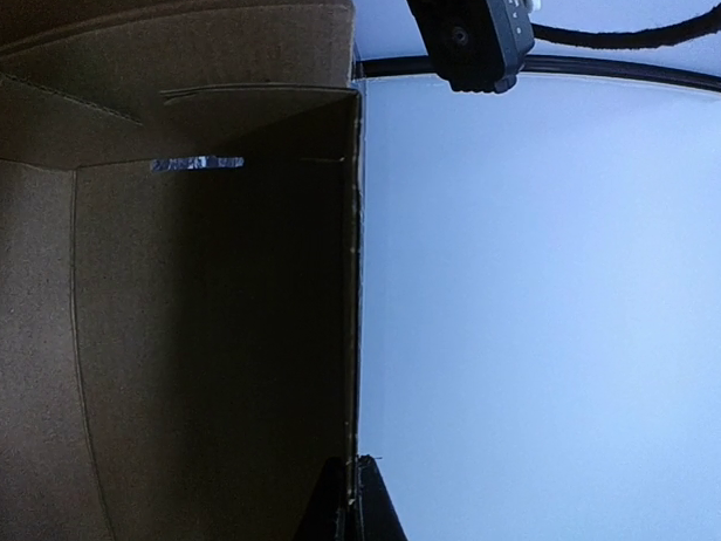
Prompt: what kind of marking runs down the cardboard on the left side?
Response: there's a long crease line running down the cardboard.

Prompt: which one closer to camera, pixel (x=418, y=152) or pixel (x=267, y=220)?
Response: pixel (x=267, y=220)

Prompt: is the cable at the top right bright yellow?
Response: no, the cable at the top right is black.

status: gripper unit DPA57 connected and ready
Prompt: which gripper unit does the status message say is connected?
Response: the status message says unit DPA57 is connected.

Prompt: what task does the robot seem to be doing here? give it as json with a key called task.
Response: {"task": "unclear, but the gripper is at the edge of an open cardboard box, maybe handling it or reaching into it"}

